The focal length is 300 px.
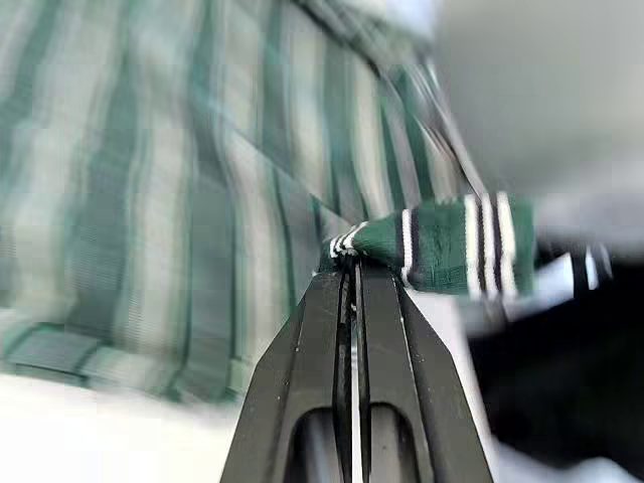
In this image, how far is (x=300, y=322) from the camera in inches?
2.72

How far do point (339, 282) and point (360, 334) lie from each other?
0.017 m

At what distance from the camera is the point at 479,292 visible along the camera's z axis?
85 millimetres

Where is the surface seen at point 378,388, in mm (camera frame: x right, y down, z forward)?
(8, 24, 55)

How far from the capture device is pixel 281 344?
0.065m

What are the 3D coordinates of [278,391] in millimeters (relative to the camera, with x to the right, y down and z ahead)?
(-10, 25, 57)

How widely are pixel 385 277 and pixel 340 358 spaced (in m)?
0.024

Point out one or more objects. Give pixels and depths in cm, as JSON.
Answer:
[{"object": "hem", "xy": [432, 248], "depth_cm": 8.3}]

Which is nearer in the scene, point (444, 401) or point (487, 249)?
point (444, 401)

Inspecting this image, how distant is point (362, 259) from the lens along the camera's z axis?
8.7 centimetres

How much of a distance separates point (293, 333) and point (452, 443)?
0.036m

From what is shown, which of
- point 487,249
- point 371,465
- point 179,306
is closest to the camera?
point 371,465

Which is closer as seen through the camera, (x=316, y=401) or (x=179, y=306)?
(x=316, y=401)

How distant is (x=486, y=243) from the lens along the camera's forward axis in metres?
0.081

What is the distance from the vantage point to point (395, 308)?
2.71 inches

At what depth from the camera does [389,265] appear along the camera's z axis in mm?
83

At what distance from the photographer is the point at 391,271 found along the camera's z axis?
8.2cm
